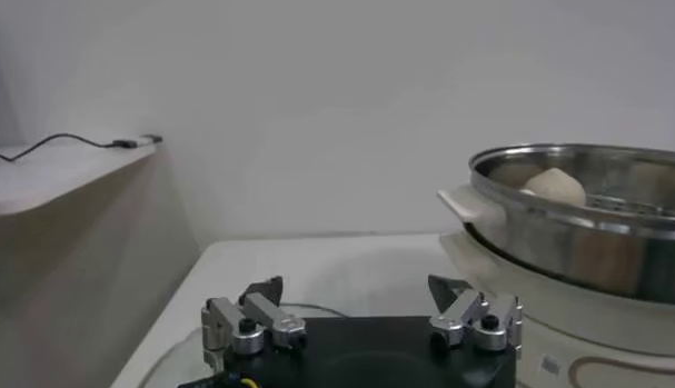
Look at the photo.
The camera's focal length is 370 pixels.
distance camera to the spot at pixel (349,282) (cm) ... 60.1
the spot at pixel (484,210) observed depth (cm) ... 36.3
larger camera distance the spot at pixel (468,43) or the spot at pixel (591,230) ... spot at pixel (468,43)
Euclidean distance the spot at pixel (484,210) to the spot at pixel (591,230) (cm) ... 9.2
